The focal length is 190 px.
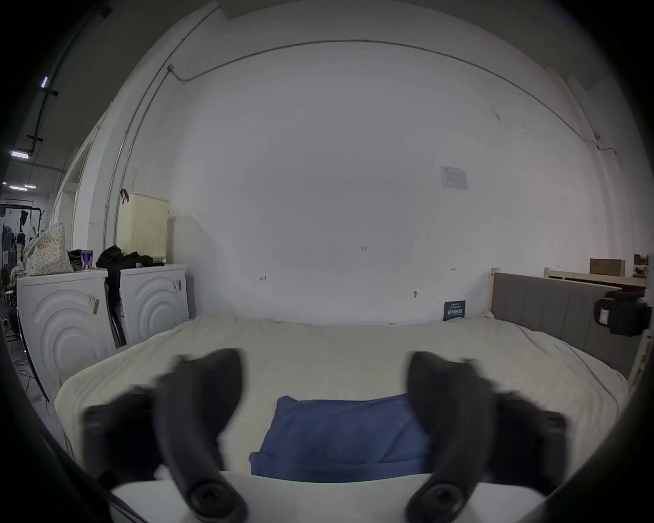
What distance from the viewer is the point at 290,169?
0.849 metres
